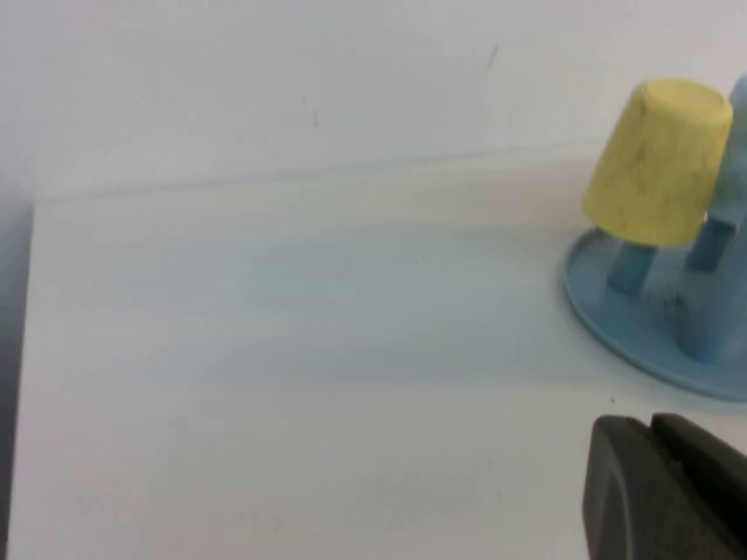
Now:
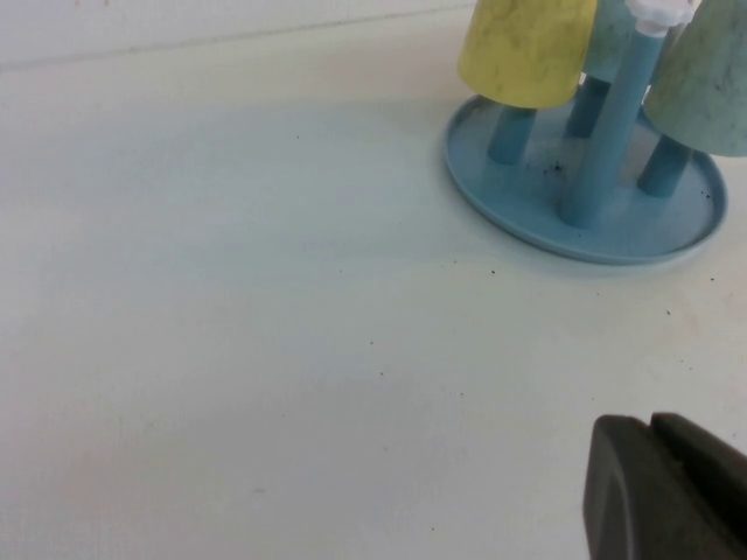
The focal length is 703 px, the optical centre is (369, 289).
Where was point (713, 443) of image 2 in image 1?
on the gripper
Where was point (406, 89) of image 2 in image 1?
[528, 216]
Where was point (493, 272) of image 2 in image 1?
[613, 400]
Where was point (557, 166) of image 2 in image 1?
[678, 298]
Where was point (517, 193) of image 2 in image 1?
[638, 322]
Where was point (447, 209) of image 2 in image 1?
[567, 334]
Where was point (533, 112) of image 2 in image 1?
[655, 248]
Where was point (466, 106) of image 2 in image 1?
[586, 235]
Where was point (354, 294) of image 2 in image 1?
[476, 411]
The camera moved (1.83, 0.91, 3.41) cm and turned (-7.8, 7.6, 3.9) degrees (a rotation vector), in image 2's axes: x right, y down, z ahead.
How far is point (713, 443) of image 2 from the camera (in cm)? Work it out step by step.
In image 1: it moves with the camera, so can't triangulate
Depth by eye ≈ 10.0 cm
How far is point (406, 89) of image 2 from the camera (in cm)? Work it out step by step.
In image 1: (528, 216)
Lens distortion: small
Corrected for the turn = (528, 216) rotated by (7.8, -7.6, -3.9) degrees = (426, 112)
Disparity in y = 112 - 89 = 23 px
Pixels from centre = 112 - 289 = -177 px
Depth = (focal length · move down - pixels from centre · move ahead) / disparity = (703 · 0.91 - (-177) · 3.41) / 23 = (639.73 - (-603.57)) / 23 = 1243.3 / 23 = 54.1 cm
